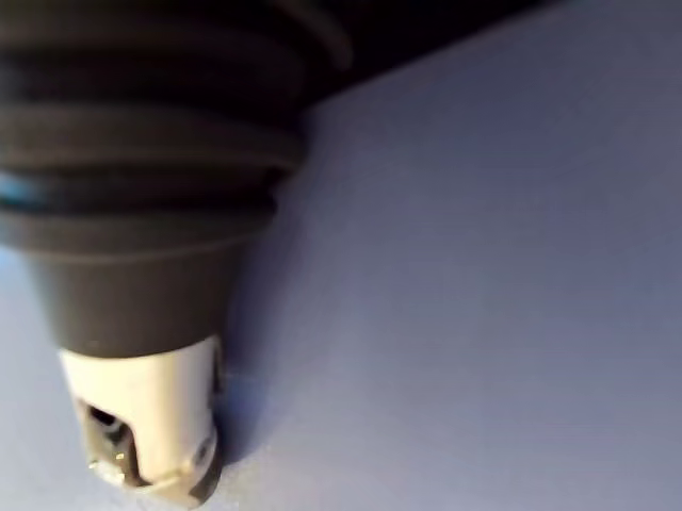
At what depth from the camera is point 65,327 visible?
0.103 meters

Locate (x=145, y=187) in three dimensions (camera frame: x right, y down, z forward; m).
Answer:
(-0.050, -0.021, 0.086)

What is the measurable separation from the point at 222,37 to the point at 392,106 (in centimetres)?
5.7

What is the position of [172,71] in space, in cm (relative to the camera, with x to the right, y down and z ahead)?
(-3.9, -4.7, 7.8)

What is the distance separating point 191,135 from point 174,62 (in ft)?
0.054

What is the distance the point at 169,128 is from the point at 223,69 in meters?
0.019

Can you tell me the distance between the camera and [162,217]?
0.297ft

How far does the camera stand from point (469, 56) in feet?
0.318

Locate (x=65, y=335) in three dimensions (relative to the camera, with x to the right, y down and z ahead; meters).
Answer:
(-0.087, 0.023, 0.105)

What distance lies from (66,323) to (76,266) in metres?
0.025

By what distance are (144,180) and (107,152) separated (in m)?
0.018

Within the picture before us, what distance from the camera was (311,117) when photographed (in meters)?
0.113

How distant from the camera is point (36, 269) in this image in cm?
9.4

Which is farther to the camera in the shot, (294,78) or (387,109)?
(387,109)

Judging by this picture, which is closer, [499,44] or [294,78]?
[294,78]

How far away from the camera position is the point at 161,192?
0.088m

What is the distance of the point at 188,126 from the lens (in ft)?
0.269

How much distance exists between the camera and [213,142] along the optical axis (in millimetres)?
86

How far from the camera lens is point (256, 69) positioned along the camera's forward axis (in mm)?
64

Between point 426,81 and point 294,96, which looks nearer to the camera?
point 294,96
